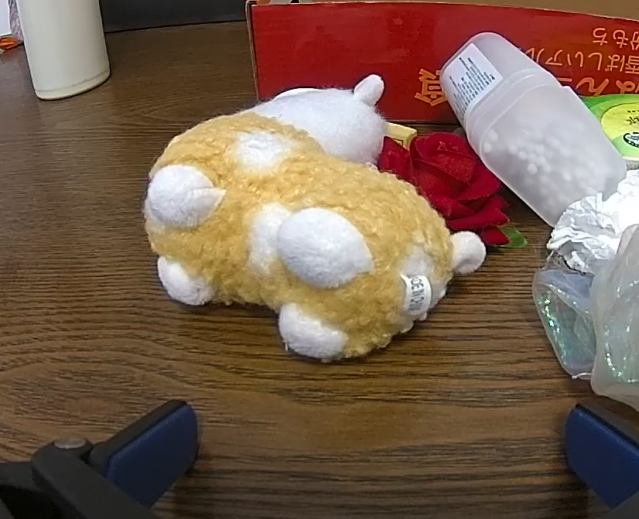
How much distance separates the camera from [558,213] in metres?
0.210

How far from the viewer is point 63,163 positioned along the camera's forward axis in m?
0.304

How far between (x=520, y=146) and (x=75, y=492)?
0.606 ft

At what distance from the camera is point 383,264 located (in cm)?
14.7

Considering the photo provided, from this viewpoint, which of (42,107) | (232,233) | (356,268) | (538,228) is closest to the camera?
(356,268)

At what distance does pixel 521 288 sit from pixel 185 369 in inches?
4.68

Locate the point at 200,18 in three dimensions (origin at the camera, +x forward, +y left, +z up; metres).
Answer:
(0.541, 0.124, 0.242)

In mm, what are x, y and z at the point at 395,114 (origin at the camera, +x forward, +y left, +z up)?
(307, -41, 80)

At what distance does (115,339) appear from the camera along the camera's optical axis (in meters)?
0.191

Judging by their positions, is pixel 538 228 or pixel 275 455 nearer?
pixel 275 455

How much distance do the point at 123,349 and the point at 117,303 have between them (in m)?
0.025

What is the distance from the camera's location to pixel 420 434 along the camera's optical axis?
0.153 meters

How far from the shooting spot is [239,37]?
47.8cm

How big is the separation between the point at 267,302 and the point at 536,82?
142 mm

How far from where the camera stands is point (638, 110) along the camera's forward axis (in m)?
0.244

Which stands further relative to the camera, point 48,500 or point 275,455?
point 275,455

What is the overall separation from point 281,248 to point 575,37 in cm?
21.3

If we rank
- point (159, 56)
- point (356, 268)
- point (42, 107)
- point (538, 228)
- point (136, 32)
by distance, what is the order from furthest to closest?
1. point (136, 32)
2. point (159, 56)
3. point (42, 107)
4. point (538, 228)
5. point (356, 268)

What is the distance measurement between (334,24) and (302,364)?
18.3 cm

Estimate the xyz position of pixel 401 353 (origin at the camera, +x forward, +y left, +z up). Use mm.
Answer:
(178, -26, -30)

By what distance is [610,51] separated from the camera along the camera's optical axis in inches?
10.42

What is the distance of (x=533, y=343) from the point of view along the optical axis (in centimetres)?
17.7

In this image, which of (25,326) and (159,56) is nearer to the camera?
(25,326)
